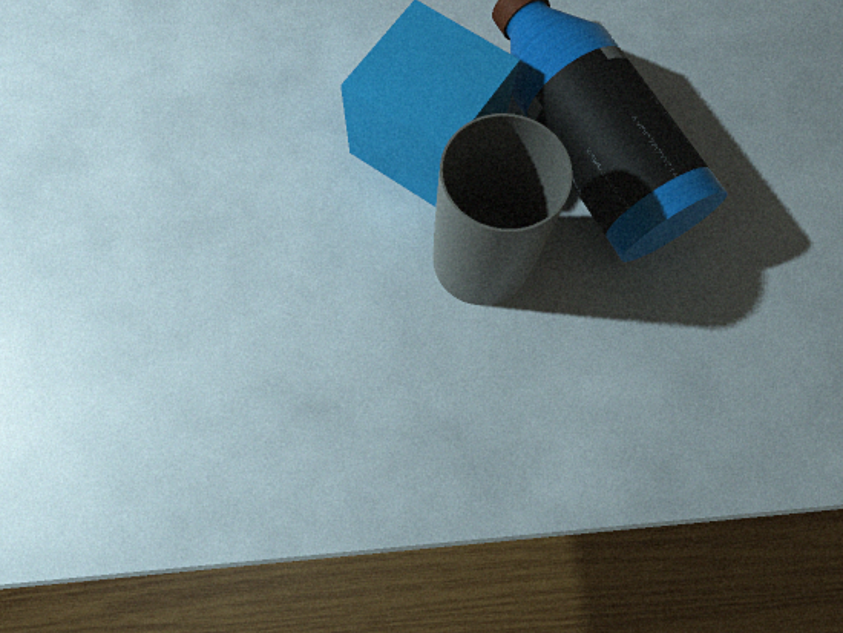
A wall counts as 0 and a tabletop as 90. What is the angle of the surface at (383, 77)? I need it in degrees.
Around 90°

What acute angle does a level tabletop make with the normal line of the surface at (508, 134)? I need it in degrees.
Around 0°

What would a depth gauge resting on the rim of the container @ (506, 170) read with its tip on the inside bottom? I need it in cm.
Around 9 cm

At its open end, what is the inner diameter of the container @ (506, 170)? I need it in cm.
Around 5 cm

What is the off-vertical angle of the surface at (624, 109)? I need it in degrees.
Around 86°

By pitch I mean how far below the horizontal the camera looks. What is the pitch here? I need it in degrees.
Around 72°

